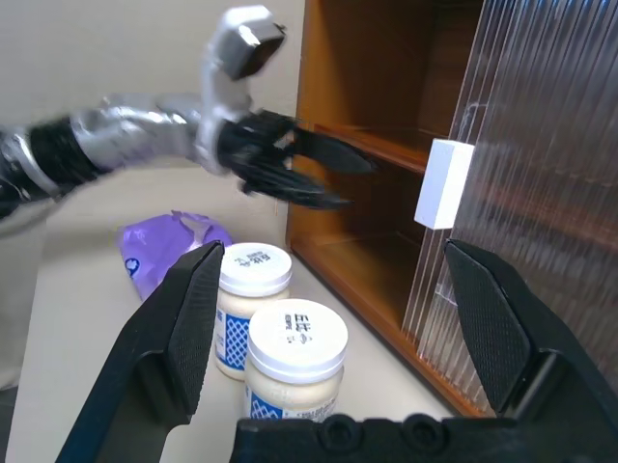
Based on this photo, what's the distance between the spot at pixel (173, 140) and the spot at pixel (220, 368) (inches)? 7.2 inches
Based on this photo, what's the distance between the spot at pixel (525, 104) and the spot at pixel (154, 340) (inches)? 7.6 inches
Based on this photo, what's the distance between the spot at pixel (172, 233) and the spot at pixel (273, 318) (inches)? 6.5 inches
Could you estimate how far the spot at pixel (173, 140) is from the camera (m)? 0.310 metres
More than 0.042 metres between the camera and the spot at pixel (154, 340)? yep
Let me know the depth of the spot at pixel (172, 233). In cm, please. 32.3 centimetres
